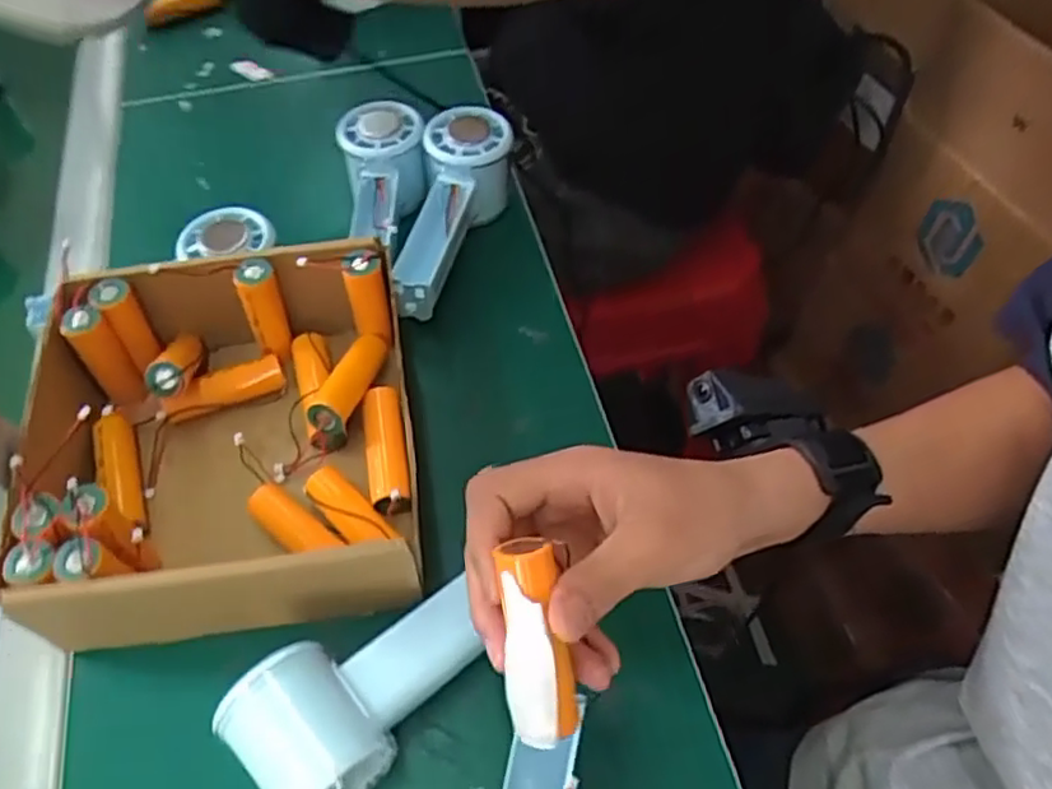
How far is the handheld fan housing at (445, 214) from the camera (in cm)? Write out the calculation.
Endpoints: (479, 106), (428, 320)
Physical span ~ 14.1 cm
Span in pixels = sqrt((479 - 428)**2 + (320 - 106)**2) = 220 px
Focal length ~ 780 px
Depth = focal length * physical span / span in pixels = 780 * 14.1 / 220 = 50.0 cm
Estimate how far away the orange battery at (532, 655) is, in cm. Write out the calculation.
Endpoints: (518, 538), (549, 749)
Physical span ~ 7.7 cm
Span in pixels = sqrt((549 - 518)**2 + (749 - 538)**2) = 213 px
Depth = focal length * physical span / span in pixels = 780 * 7.7 / 213 = 28.2 cm
